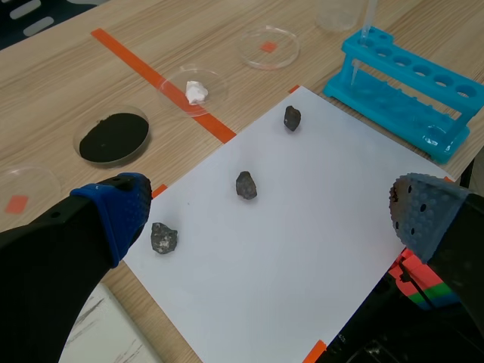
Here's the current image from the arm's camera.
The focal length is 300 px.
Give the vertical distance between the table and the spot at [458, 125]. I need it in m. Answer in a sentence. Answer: It's 0.049 metres up.
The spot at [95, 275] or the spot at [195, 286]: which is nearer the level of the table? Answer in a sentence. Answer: The spot at [195, 286] is lower.
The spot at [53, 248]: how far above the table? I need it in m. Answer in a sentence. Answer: It's 0.205 metres up.
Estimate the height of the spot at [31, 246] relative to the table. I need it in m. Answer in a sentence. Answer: It's 0.211 metres up.
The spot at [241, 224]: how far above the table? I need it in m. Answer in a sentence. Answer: It's 0.000 metres up.
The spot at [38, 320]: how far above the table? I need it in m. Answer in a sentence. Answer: It's 0.201 metres up.
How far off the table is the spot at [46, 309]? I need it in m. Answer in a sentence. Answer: Its height is 0.200 metres.
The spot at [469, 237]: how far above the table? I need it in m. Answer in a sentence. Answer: Its height is 0.195 metres.
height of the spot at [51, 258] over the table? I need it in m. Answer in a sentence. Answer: Its height is 0.204 metres.
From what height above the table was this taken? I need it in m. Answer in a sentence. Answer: It's 0.269 metres up.
